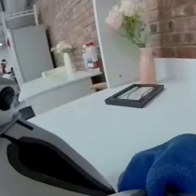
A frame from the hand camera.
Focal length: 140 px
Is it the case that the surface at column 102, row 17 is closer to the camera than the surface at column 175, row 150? No
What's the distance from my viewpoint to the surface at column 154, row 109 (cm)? In this image, the depth of the surface at column 154, row 109 is roughly 28.8 centimetres.
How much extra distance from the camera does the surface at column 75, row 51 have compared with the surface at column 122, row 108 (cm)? Seen from the camera, the surface at column 75, row 51 lies further off than the surface at column 122, row 108 by about 123.3 centimetres.
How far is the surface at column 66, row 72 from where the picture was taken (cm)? From where the picture was taken, the surface at column 66, row 72 is about 164.4 centimetres away.
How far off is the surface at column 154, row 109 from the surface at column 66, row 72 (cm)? The vector from the surface at column 66, row 72 to the surface at column 154, row 109 has a length of 146.5 centimetres.
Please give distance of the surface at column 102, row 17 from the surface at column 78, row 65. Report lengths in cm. Measured in 3D, the distance from the surface at column 102, row 17 to the surface at column 78, row 65 is 115.4 centimetres.
